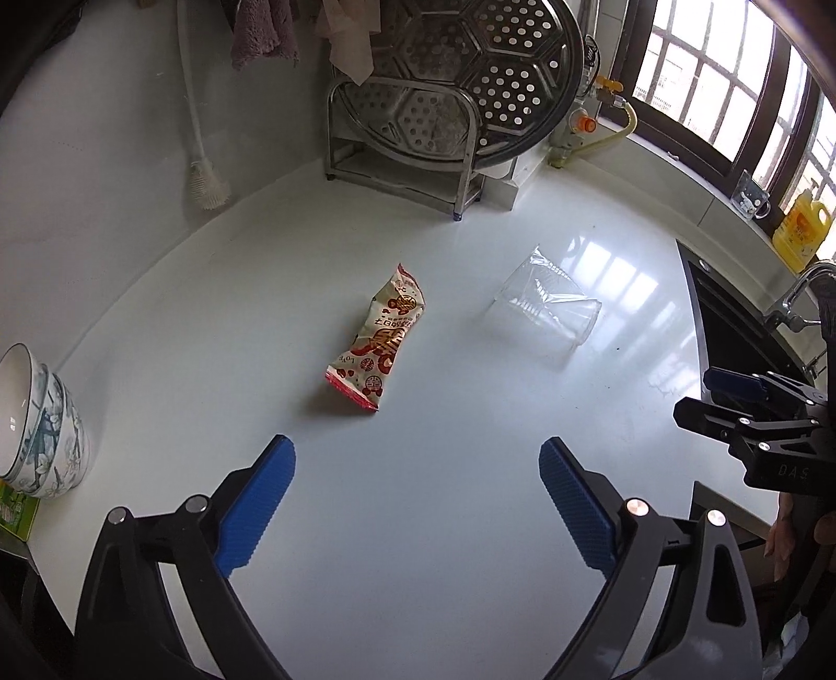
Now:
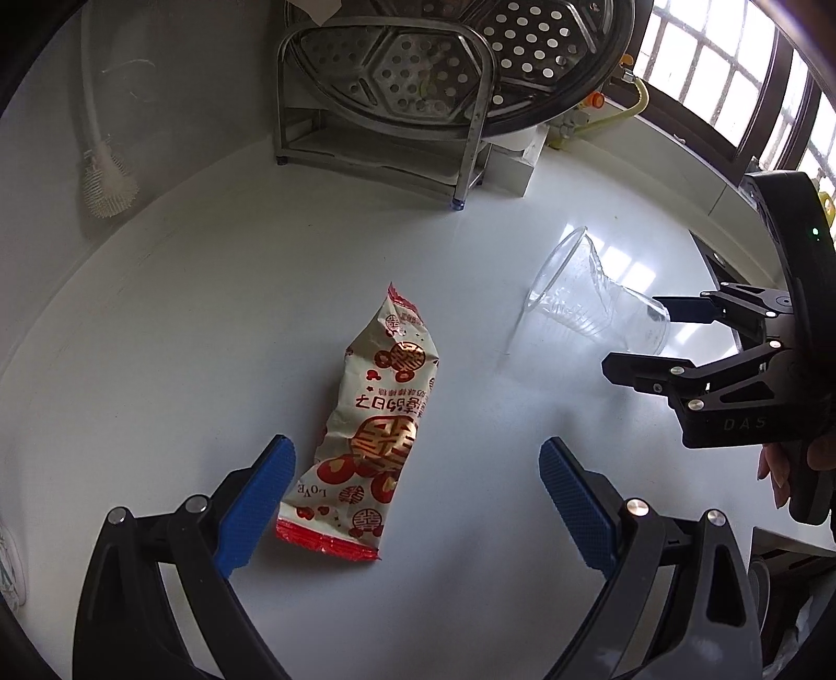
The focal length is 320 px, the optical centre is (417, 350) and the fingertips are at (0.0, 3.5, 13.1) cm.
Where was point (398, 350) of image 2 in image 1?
[401, 299]
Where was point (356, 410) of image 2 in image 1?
[374, 325]
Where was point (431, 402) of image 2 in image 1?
[416, 327]
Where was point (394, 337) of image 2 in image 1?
[399, 292]
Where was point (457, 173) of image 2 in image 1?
[456, 195]
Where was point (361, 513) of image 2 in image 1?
[371, 378]
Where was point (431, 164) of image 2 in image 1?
[438, 187]
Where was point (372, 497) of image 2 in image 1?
[377, 368]
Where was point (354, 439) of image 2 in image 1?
[372, 338]
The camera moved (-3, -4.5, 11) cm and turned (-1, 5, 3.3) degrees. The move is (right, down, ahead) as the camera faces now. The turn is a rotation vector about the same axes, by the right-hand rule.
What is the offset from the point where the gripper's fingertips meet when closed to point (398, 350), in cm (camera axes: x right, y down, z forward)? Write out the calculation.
Same point in image 1: (401, 299)
Lens distortion: small
With the camera's turn undone = (401, 299) rotated by (1, -5, -3.3) degrees = (370, 295)
Shift in y = 295 - 350 = -55 px
Pixels from centre = 295 - 350 = -55 px
Depth = (focal length × move down - pixels from centre × move ahead) / shift = (320 × (-4.5) - (-55) × 11) / (-55) = (-1440 - (-605)) / (-55) = -835 / (-55) = 15.2 cm
Right of the camera = (x - centre x) × depth / focal length = (398 - 417) × 15.2 / 320 = -0.9 cm
Down from the camera = (y - centre y) × depth / focal length = (350 - 350) × 15.2 / 320 = 0.0 cm
From the fingertips = (right, down, depth) - fingertips = (-0.9, 0.0, 15.2) - (0.0, 3.5, 13.1) = (-0.9, -3.5, 2.1) cm
If I closed now, would that point be between the fingertips? no
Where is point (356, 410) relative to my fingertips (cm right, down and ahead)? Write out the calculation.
Same point in image 1: (374, 325)
Lens distortion: small
With the camera's turn undone = (374, 325) rotated by (1, -5, -3.3) degrees = (344, 322)
Shift in y = 322 - 410 = -88 px
Pixels from centre = 322 - 350 = -28 px
Depth = (focal length × move down - pixels from centre × move ahead) / shift = (320 × (-4.5) - (-28) × 11) / (-88) = (-1440 - (-308)) / (-88) = -1132 / (-88) = 12.9 cm
Right of the camera = (x - centre x) × depth / focal length = (356 - 417) × 12.9 / 320 = -2.5 cm
Down from the camera = (y - centre y) × depth / focal length = (410 - 350) × 12.9 / 320 = 2.4 cm
From the fingertips = (right, down, depth) - fingertips = (-2.5, 2.4, 12.9) - (0.0, 3.5, 13.1) = (-2.5, -1.1, -0.2) cm
If I closed now, would that point be between the fingertips? maybe
